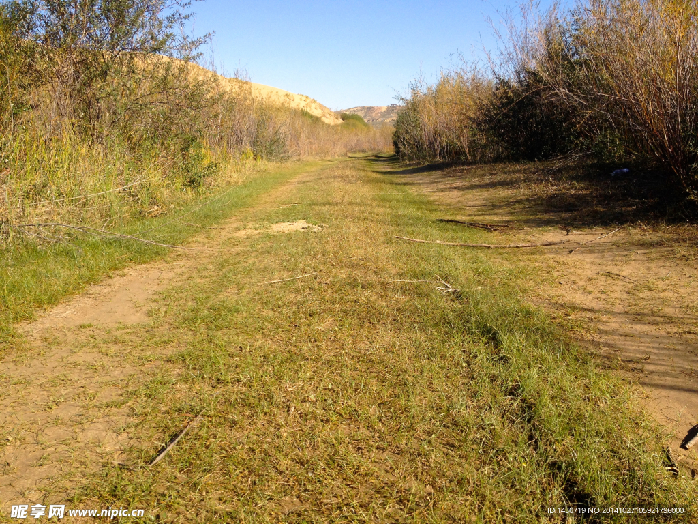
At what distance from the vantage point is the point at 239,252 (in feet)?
19.7

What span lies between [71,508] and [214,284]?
9.68 feet

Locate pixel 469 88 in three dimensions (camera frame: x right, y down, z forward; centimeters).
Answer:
(494, -713, 1859)

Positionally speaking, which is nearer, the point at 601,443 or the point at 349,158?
the point at 601,443

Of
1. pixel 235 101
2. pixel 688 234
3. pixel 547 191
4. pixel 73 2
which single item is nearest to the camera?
pixel 688 234

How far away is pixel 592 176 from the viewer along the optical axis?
31.9 ft

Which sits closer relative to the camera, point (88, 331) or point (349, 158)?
point (88, 331)

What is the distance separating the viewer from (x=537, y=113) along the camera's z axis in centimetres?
1396

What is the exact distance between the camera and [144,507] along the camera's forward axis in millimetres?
1898

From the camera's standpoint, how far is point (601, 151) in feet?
32.1

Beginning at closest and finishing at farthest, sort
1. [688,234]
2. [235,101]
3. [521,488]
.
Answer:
[521,488], [688,234], [235,101]

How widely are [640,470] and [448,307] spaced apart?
2002mm

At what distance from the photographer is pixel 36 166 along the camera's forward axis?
648cm

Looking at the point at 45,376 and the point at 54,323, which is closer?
the point at 45,376

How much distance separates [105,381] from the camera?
2.82m

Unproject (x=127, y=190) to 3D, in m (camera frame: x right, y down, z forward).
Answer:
(-3.93, -1.28, 8.05)

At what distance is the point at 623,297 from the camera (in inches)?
158

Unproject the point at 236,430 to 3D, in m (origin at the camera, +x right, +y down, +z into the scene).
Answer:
(-0.59, 0.88, 2.37)

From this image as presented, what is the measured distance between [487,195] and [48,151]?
8802 millimetres

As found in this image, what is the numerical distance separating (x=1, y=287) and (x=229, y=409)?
3.04m

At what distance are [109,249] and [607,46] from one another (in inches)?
313

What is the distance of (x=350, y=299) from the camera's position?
4.13 metres

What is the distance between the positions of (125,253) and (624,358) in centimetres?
541
